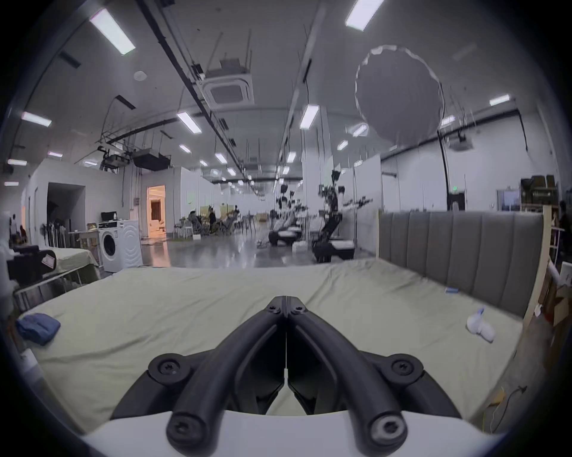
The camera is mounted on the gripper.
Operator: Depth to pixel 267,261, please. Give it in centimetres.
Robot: about 300.8 cm
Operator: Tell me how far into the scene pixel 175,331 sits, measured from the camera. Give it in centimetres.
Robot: about 38.2 cm
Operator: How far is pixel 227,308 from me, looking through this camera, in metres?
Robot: about 0.570 m
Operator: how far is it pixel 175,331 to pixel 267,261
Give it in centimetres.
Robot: about 263.9 cm
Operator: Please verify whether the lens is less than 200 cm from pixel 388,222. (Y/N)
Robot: Y
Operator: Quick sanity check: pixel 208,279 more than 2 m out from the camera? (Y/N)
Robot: N
